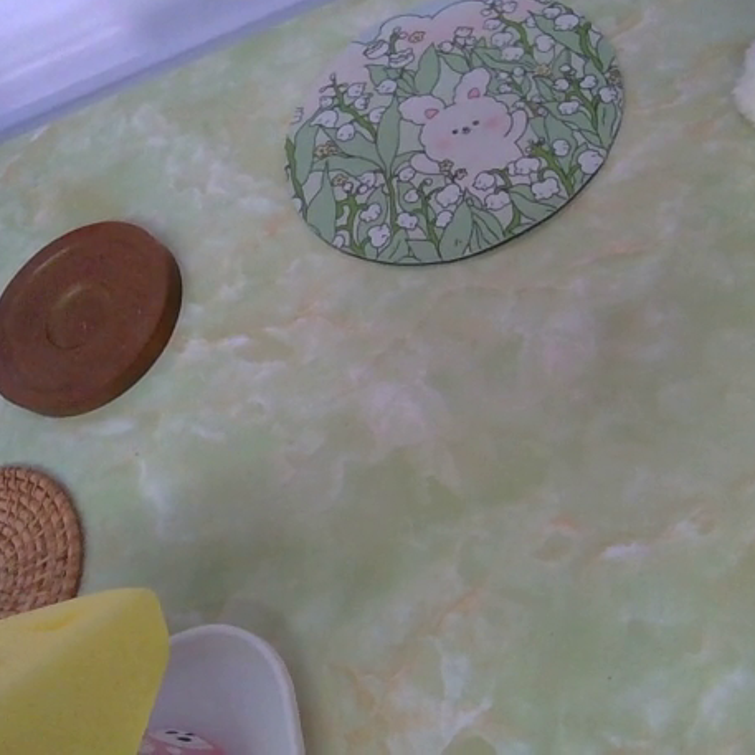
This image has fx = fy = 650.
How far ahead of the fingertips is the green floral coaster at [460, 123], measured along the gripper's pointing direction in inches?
Something like 11.2in.
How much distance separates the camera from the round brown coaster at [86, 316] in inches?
Its depth is about 13.0in.
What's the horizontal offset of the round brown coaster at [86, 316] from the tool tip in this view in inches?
For the round brown coaster at [86, 316]: 7.9in left.
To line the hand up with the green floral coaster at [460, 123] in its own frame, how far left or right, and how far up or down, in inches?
It's 0.3in left and 1.7in up.
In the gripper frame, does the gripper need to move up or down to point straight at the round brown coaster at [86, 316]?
Shift down.
